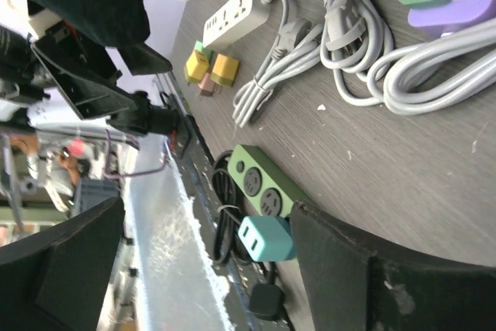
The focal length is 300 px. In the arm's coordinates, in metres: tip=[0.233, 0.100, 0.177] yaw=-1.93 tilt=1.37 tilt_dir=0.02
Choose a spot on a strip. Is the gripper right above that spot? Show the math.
Strip: pixel (263, 193)
Going straight down, the gripper lands at: (399, 220)
Gap right in the image ≈ -0.131 m
Gap up in the image ≈ 0.041 m
Image right, in the arm's axes = (cos(yaw), sin(yaw)) = (cos(-1.93), sin(-1.93)) = (-0.352, -0.936)
Image up, in the arm's axes = (-sin(yaw), cos(yaw)) = (0.936, -0.352)
Move = gap right × image right + gap up × image up = -0.131 × (-0.352, -0.936) + 0.041 × (0.936, -0.352) = (0.084, 0.108) m
New position = tip + move = (0.233, 0.100) + (0.084, 0.108) = (0.317, 0.208) m
Length of the move = √(0.084² + 0.108²) = 0.137 m
Lined up (within 0.02 m)? 0.137 ≥ 0.02, so no
